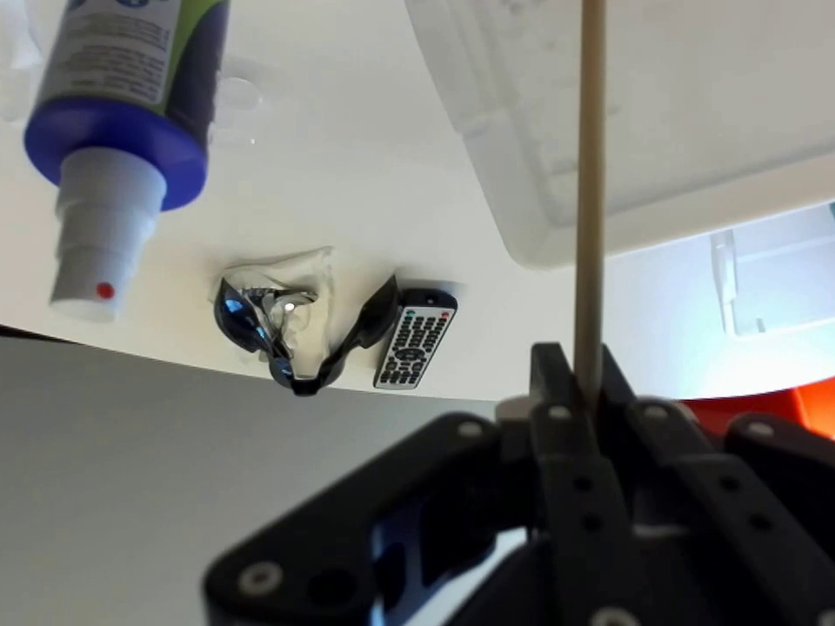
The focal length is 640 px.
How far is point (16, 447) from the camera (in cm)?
163.3
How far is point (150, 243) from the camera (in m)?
0.475
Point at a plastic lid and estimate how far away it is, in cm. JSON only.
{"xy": [112, 183], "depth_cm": 18.2}
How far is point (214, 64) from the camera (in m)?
0.218
